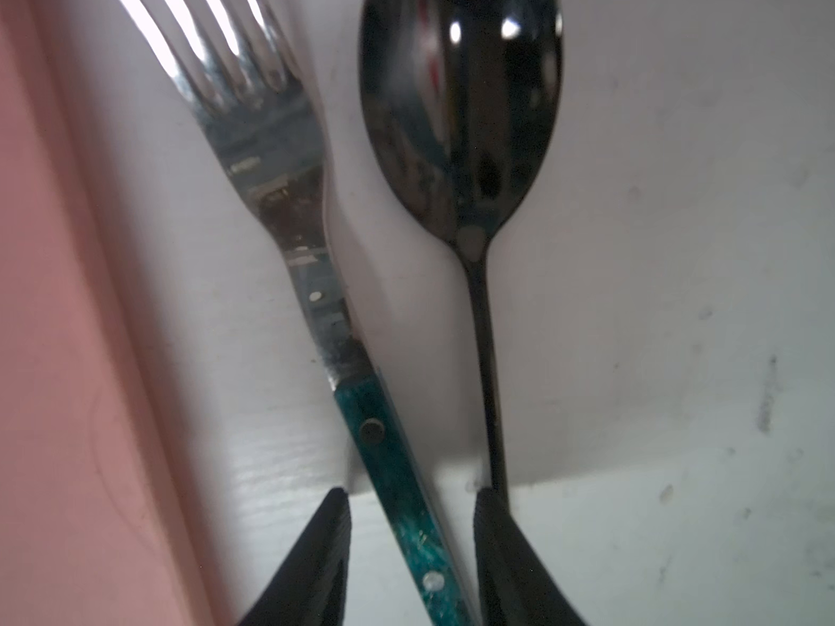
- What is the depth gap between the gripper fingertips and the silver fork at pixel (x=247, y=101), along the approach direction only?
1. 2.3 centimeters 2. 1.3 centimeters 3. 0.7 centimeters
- 1
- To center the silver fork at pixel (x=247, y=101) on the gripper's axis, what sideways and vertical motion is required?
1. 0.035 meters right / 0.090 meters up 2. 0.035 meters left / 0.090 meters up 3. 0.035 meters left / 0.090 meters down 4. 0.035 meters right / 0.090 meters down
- 2
